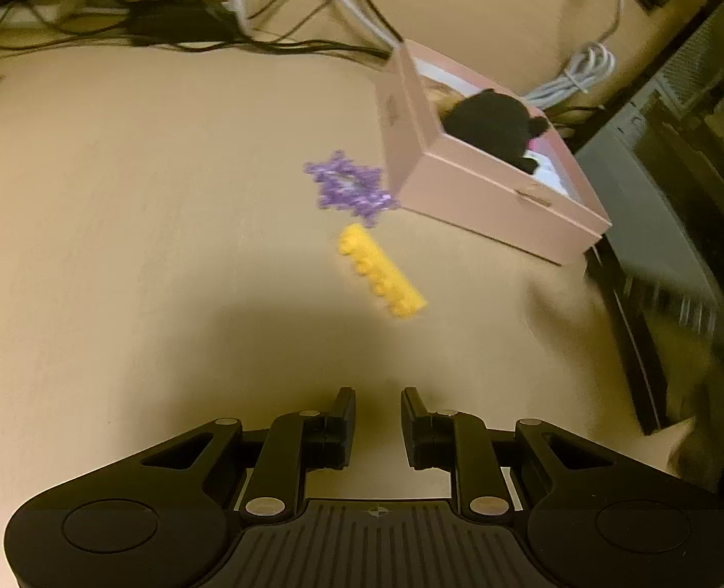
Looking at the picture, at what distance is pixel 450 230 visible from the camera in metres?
0.29

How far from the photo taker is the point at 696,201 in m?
0.29

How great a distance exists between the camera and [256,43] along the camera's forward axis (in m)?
0.30

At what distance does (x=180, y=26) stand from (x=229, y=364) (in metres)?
0.31

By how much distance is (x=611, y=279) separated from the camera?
0.35 meters

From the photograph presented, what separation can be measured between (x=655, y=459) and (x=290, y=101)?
483 mm

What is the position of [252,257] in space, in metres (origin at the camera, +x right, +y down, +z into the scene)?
(-0.058, -0.019, 0.195)

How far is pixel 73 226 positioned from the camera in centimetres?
15.4

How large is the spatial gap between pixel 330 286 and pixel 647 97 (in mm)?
472

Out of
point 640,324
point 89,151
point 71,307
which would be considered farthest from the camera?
point 640,324

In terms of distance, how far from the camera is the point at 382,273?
0.21 m

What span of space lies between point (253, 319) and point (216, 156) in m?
0.12

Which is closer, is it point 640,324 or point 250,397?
point 250,397

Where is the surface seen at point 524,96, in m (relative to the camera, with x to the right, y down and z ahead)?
(0.207, -0.258, 0.416)

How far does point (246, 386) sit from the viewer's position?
0.16 m

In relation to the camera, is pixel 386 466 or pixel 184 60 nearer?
pixel 386 466

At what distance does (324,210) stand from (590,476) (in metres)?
0.21

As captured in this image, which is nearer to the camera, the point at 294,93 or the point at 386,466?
the point at 386,466

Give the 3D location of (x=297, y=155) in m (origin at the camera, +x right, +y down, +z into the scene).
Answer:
(-0.046, -0.097, 0.254)

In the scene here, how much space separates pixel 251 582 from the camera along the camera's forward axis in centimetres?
4.0

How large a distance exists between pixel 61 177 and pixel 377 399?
8.58 inches

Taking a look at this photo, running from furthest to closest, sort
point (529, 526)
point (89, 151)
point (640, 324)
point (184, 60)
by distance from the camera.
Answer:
point (640, 324), point (184, 60), point (89, 151), point (529, 526)

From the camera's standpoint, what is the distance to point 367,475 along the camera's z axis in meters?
0.16
